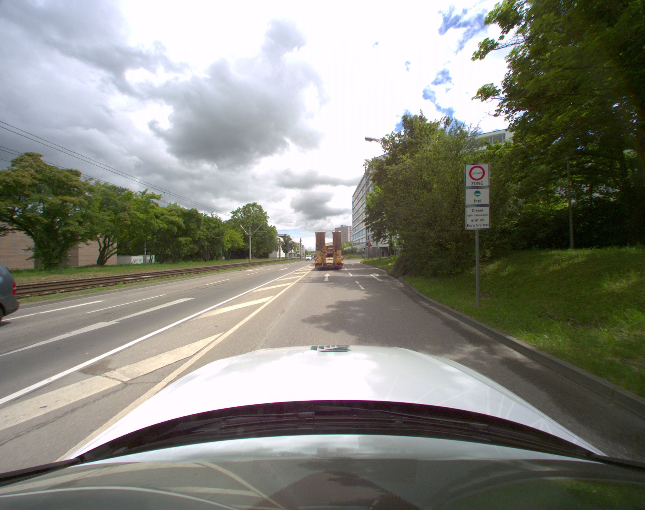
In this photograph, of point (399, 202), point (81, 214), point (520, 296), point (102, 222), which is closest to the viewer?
point (520, 296)

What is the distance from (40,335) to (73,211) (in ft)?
60.8

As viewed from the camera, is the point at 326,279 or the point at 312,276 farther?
the point at 312,276

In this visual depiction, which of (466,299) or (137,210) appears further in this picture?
(137,210)

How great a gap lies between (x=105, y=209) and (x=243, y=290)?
22.3 m

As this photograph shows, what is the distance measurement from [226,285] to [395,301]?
8711 mm

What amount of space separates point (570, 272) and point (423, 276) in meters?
5.68

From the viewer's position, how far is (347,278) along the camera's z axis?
556 inches

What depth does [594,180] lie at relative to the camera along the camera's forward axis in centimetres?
1509

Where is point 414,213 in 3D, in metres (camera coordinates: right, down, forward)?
(3.91, -1.75, 10.73)

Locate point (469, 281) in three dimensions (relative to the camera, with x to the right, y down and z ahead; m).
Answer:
(5.33, 1.04, 8.99)

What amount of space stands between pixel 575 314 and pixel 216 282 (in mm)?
14071

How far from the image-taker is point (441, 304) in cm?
659

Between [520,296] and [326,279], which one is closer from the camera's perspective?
[520,296]

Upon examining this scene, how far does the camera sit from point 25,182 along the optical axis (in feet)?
50.0

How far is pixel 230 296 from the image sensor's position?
8695 mm

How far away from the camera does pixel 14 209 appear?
53.7 ft

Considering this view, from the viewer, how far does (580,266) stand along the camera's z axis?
264 inches

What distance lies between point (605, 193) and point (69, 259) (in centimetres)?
3959

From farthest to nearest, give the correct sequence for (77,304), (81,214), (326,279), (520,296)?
(81,214) → (326,279) → (77,304) → (520,296)

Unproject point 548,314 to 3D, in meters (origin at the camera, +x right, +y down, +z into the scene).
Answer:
(4.54, 1.22, 4.94)

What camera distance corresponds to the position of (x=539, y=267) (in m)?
7.80

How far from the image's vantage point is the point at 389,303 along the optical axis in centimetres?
726
